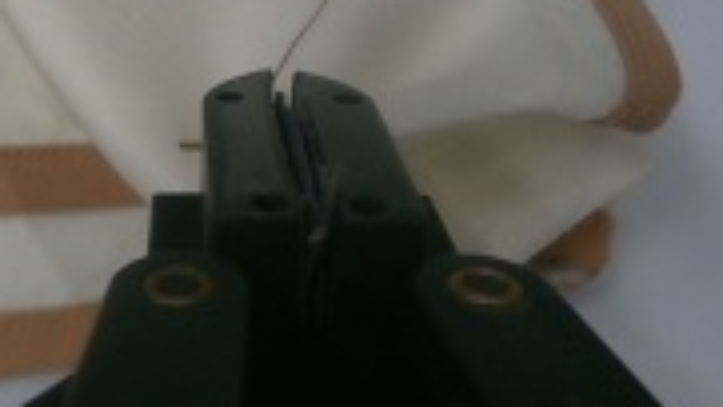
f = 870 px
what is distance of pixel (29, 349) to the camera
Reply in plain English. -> Looks like 139 mm.
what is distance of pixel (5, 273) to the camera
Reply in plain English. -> Looks like 142 mm.
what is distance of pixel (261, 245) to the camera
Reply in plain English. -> Looks like 80 mm.
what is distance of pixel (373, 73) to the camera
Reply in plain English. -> Looks like 153 mm.
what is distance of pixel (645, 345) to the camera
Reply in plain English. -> Looks like 154 mm.
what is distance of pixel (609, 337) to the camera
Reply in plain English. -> Looks like 153 mm.
